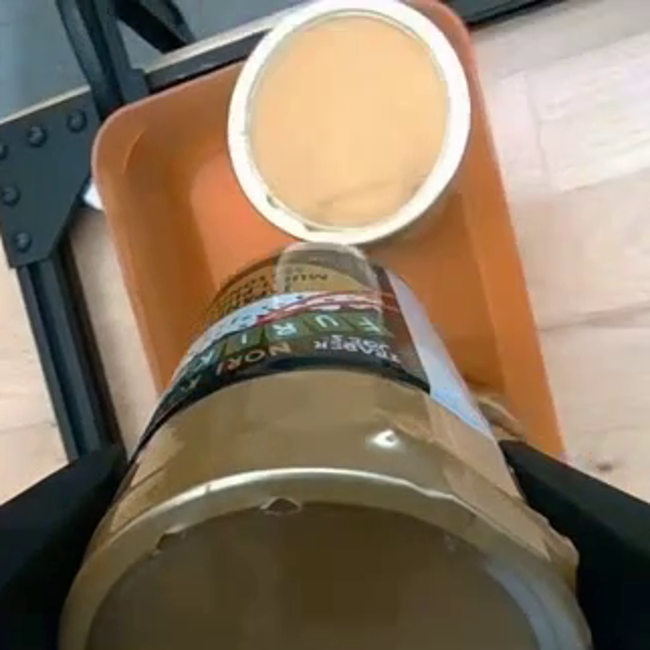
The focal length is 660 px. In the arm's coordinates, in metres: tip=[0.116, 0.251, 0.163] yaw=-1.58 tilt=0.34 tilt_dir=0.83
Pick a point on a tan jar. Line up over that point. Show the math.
Tan jar: at (328, 503)
Where the gripper would land: (301, 483)
Gap right in the image ≈ 0.010 m
Gap up in the image ≈ 0.011 m (as if seen from straight overhead; perspective puts the point's pixel below the landing spot)
Image right, in the arm's axes = (cos(yaw), sin(yaw)) = (cos(-1.58), sin(-1.58)) = (-0.009, -1.000)
Image up, in the arm's axes = (-sin(yaw), cos(yaw)) = (1.000, -0.009)
Move = gap right · image right + gap up · image up = 0.010 · (-0.009, -1.000) + 0.011 · (1.000, -0.009) = (0.011, -0.010) m
New position = tip + move = (0.116, 0.251) + (0.011, -0.010) = (0.127, 0.241) m
Length of the move = √(0.011² + (-0.010)²) = 0.015 m
Lined up to begin with (within 0.02 m)? 0.015 < 0.02, so yes
